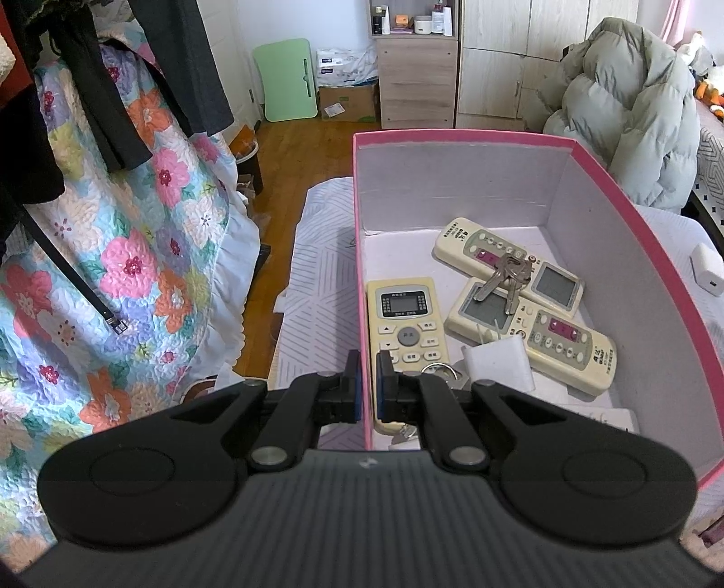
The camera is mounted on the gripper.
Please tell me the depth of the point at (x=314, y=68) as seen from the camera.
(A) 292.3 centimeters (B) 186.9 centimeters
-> (B)
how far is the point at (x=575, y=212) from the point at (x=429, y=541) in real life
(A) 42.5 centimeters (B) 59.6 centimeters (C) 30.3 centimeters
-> (C)
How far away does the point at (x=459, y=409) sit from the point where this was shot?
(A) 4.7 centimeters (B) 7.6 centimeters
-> (B)
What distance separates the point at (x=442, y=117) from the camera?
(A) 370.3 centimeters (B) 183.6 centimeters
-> (B)
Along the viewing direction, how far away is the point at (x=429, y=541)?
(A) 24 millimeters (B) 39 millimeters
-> (B)
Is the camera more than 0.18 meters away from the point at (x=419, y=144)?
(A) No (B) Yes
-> (B)
